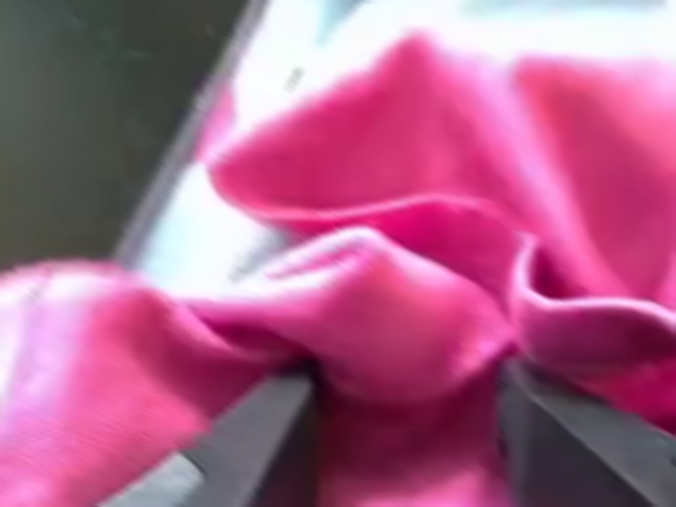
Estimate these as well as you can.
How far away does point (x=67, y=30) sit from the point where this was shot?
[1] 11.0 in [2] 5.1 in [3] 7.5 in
3
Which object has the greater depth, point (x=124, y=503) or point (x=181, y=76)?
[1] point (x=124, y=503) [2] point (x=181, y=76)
2
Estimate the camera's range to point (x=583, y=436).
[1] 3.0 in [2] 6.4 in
1
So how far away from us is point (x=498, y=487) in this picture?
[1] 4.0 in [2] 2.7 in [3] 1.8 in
1
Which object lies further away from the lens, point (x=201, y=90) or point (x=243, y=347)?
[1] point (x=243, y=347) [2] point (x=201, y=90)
2
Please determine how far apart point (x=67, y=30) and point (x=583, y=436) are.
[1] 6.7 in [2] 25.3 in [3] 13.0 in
1
